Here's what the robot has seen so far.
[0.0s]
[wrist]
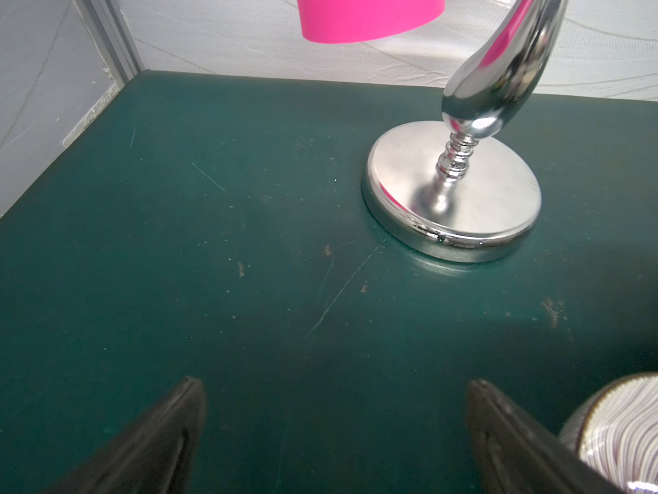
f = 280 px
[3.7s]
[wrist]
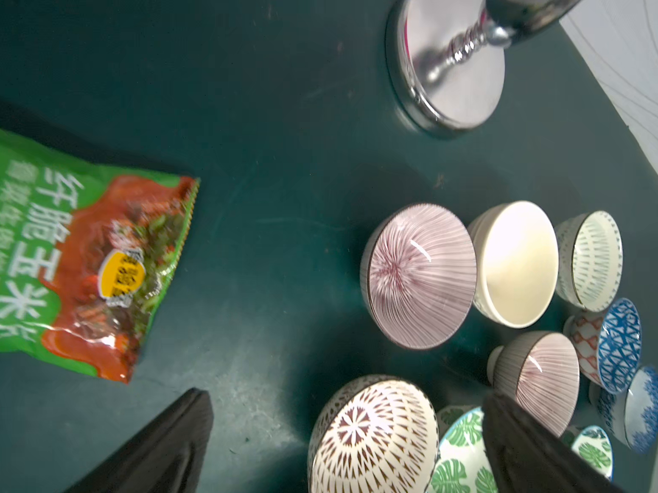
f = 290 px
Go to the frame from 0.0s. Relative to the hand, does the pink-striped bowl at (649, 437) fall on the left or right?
right
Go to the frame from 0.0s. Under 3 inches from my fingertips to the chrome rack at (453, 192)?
No
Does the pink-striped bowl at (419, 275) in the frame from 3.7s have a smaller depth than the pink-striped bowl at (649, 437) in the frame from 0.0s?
No
